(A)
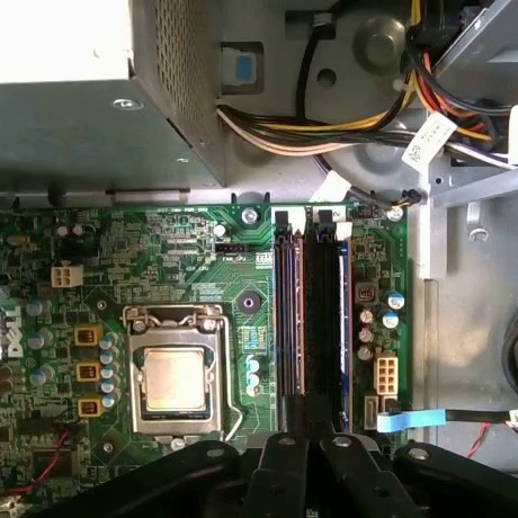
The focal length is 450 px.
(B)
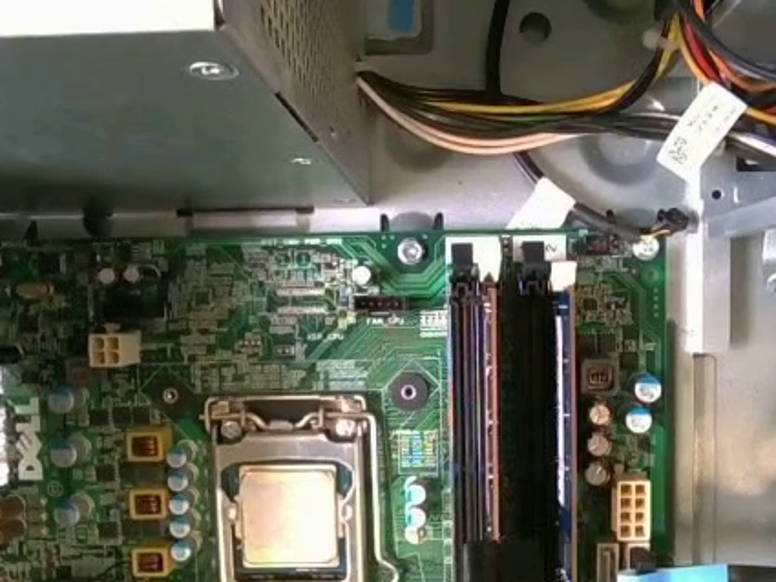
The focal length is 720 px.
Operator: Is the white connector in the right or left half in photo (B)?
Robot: left
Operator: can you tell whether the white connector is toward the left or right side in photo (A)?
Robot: left
